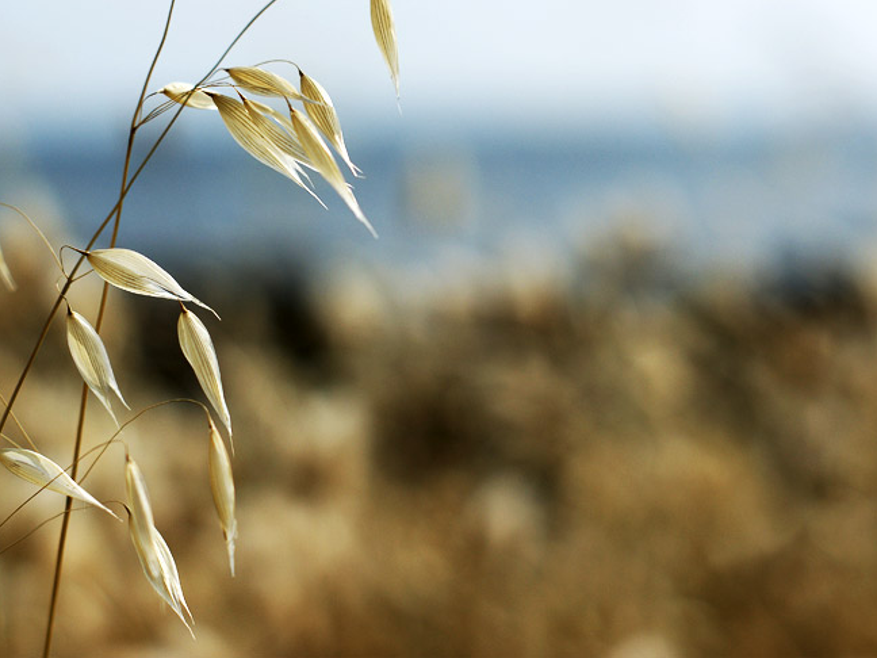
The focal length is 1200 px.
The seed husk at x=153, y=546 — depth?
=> Approx. 7.5 in
